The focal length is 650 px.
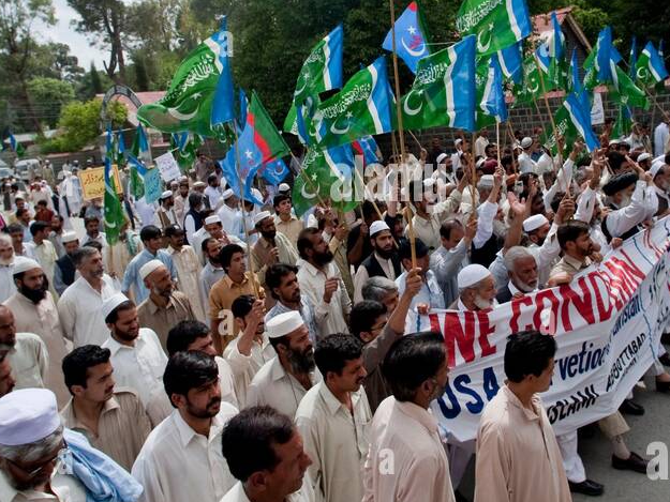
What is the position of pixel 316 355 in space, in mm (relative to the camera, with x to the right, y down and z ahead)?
(-80, 519, 3255)

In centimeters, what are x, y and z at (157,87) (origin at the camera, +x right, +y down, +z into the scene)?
(-1396, -1309, 5261)

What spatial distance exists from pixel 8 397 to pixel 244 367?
184cm

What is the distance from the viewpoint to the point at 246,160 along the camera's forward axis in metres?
6.77

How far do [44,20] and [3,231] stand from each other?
148 ft

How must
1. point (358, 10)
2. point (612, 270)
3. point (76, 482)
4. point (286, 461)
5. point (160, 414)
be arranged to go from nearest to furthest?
point (286, 461)
point (76, 482)
point (160, 414)
point (612, 270)
point (358, 10)

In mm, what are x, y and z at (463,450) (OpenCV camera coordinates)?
(888, 1356, 4399)

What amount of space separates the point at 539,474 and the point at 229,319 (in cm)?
300

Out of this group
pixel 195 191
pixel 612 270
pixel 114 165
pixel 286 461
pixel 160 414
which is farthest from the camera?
pixel 195 191

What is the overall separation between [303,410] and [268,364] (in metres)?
0.61

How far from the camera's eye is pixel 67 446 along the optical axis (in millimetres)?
2787

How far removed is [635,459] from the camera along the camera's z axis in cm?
457

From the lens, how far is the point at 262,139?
6.73 meters

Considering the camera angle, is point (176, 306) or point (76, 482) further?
point (176, 306)

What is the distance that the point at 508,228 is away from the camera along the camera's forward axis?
21.5 ft

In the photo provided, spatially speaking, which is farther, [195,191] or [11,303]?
[195,191]

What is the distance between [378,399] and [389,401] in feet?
5.04

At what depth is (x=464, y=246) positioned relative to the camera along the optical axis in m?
5.67

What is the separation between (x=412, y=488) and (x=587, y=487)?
7.60 ft

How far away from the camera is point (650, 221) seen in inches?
243

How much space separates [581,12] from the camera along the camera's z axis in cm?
2302

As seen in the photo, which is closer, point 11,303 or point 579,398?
point 579,398

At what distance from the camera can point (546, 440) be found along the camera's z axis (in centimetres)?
295
